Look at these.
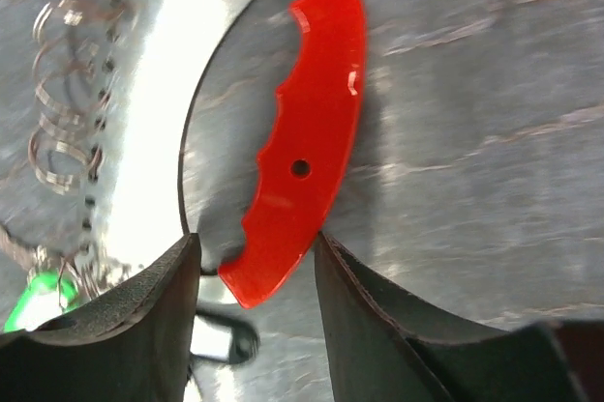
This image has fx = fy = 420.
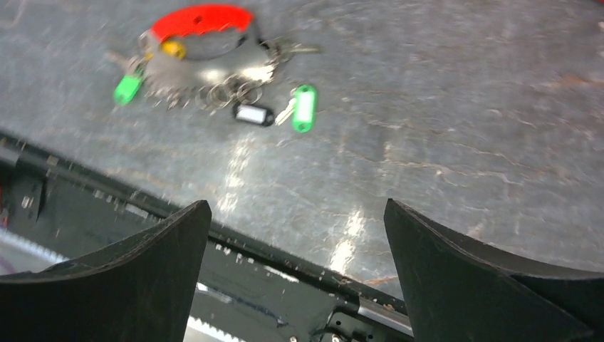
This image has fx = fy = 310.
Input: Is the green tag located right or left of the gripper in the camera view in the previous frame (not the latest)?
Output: left
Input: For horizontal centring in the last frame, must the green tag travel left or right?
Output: right
